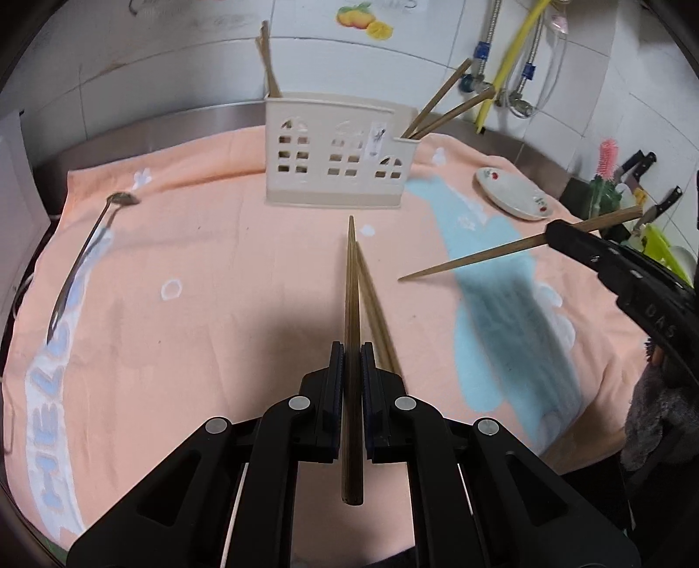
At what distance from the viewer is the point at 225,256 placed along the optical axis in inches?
10.32

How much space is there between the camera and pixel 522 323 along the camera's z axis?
26.8 cm

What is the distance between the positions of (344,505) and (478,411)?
134 mm

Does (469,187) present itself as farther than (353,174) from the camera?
Yes

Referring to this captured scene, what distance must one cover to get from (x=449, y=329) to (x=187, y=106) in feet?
1.576

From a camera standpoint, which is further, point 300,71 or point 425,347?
point 300,71

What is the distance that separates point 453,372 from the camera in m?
0.218

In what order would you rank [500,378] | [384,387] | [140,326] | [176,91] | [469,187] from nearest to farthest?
[384,387] → [140,326] → [500,378] → [176,91] → [469,187]

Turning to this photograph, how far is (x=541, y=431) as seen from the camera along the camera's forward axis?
0.596 feet

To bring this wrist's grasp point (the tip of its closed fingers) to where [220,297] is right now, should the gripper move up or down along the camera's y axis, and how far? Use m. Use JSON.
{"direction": "up", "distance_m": 0.021}

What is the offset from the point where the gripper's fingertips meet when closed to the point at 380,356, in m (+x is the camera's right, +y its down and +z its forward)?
(0.024, 0.027, 0.087)

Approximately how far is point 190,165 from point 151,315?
254 mm

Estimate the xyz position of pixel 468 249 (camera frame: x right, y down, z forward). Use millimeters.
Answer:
(160, -45, 343)

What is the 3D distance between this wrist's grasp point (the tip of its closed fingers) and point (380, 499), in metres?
0.117

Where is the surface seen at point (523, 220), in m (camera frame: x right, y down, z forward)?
(0.333, -0.120, 0.439)

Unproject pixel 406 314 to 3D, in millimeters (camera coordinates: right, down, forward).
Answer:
(52, 31, 253)

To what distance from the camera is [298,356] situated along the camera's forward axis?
207mm

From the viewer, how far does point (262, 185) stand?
363 millimetres

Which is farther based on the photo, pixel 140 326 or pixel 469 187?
pixel 469 187

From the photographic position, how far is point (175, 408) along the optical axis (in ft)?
0.507

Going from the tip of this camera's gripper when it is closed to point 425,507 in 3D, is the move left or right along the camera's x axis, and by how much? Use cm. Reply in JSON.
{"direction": "right", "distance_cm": 1.6}

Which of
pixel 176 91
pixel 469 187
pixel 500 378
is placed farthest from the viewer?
pixel 469 187

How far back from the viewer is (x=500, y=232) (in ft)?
1.293

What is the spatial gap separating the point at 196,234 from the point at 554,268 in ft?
1.717

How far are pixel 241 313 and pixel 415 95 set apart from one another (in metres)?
0.480

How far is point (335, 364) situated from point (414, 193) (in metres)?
0.385

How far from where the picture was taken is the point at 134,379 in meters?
0.157
